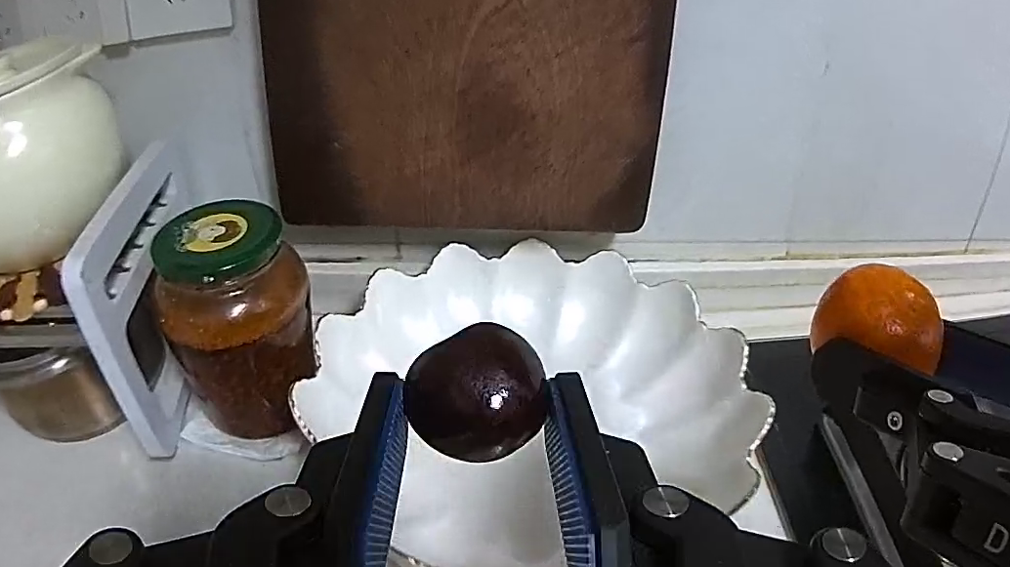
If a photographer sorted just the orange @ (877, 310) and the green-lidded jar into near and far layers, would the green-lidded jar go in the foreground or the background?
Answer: The background.
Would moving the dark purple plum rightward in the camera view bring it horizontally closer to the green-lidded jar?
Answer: No.
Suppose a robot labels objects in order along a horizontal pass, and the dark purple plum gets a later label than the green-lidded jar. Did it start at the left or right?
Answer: Left.
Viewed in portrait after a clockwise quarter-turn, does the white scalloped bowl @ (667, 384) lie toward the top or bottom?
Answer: Bottom.
